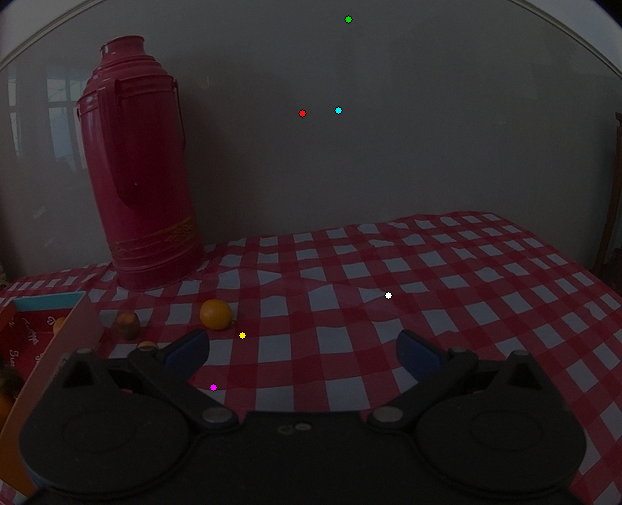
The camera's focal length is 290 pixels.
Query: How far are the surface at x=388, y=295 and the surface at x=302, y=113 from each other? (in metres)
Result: 0.323 meters
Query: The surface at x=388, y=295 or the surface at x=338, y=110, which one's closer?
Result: The surface at x=388, y=295
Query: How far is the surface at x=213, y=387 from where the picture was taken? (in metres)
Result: 0.221 meters
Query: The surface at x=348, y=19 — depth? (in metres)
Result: 0.358 meters
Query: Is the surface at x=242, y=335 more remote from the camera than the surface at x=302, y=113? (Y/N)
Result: N
